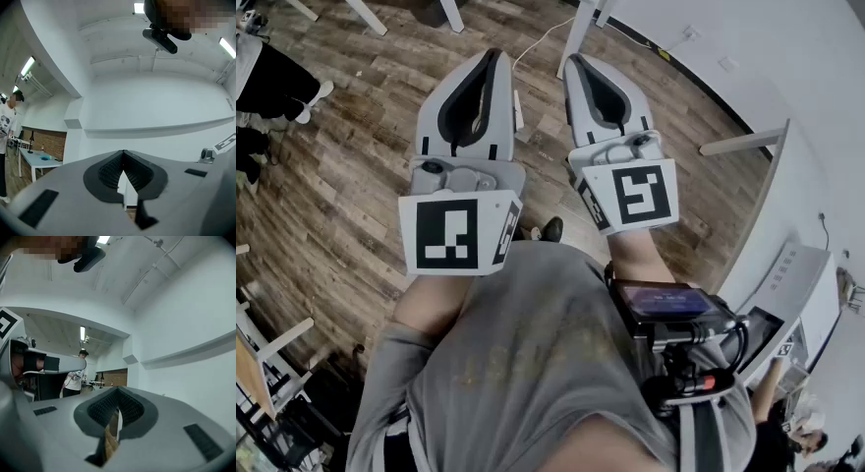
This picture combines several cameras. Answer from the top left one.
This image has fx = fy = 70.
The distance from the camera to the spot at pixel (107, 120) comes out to 119 centimeters.
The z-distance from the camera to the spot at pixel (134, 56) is 130 centimeters.
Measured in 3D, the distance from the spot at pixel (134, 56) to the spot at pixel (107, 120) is 163 centimeters.
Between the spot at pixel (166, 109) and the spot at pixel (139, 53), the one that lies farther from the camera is the spot at pixel (139, 53).
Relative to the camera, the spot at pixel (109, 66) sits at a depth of 157 centimeters.
